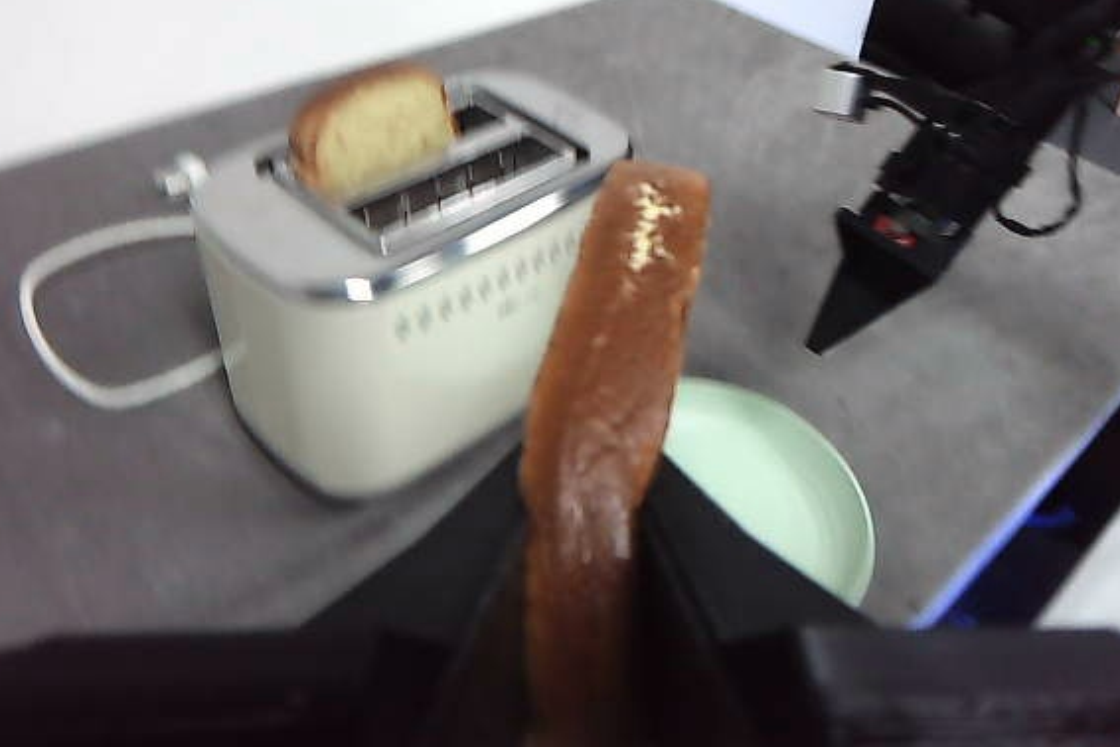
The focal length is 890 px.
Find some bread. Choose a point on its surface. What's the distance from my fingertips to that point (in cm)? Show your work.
Where the fingertips would meet: pixel (590, 491), depth: about 12.3 cm
Bread: pixel (607, 433), depth: about 10.2 cm
Ahead = object depth - fingertip depth = 10.2 - 12.3 = -2.1 cm
Right of the fingertips: about 0.2 cm
Down from the fingertips: about -1.2 cm
Straight-line distance = sqrt(ahead^2 + right^2 + down^2) = sqrt((-2.1)^2 + 0.2^2 + (-1.2)^2) = 2.4 cm
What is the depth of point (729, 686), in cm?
7.2
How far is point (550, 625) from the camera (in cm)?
10.0
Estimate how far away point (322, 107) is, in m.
0.49
